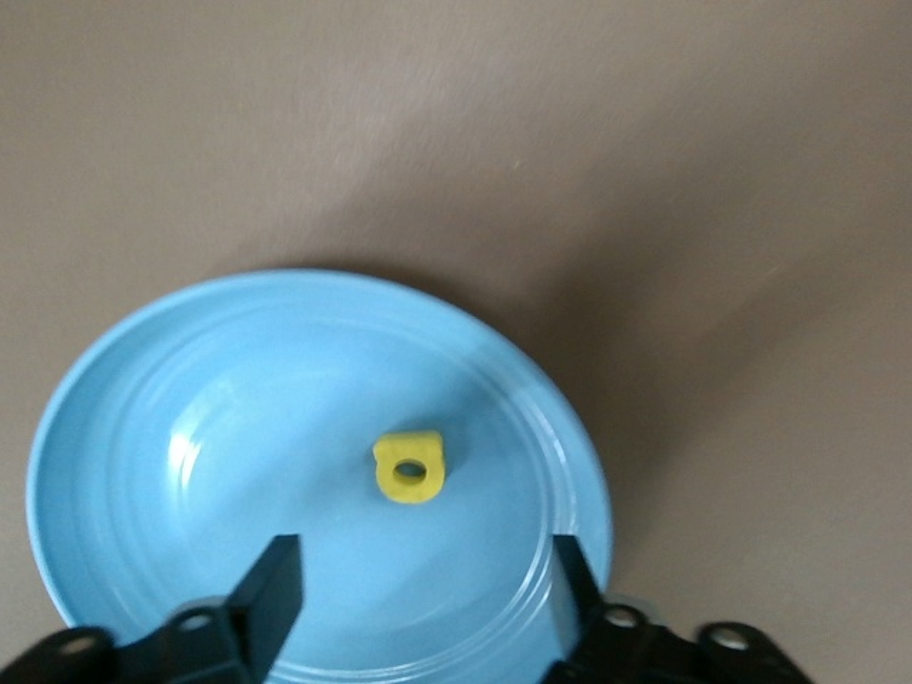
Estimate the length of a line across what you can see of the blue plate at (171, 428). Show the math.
True span ≈ 18.6 cm
Edge pixels: (27, 478), (603, 478)
Apparent span = 603 - 27 = 576 px
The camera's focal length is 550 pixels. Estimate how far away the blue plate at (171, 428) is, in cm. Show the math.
Depth = focal length * true span / apparent span = 550 * 18.6 / 576 = 17.8 cm
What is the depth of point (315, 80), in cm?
16.8
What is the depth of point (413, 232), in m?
0.18
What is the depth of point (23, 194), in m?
0.18
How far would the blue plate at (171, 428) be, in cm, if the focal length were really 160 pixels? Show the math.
Depth = focal length * true span / apparent span = 160 * 18.6 / 576 = 5.2 cm
